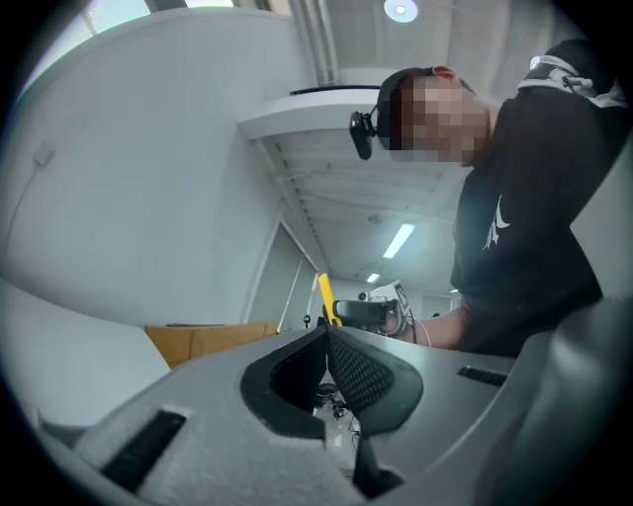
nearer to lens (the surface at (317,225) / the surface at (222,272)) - the surface at (222,272)
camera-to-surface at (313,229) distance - 10 ft
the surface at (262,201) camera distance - 5 ft
